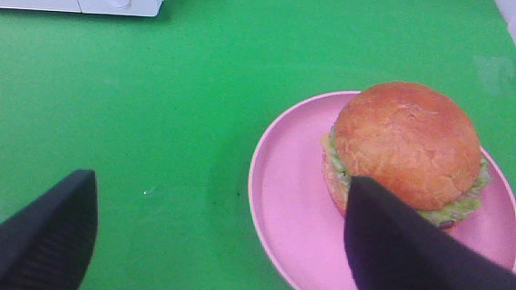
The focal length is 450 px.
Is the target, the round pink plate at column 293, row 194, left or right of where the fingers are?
Right.
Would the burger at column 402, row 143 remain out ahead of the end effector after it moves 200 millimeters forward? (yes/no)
No.
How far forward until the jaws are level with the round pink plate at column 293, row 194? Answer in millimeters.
Approximately 218 millimeters.
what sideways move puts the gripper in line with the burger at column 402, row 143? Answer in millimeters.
Right 112 millimeters.
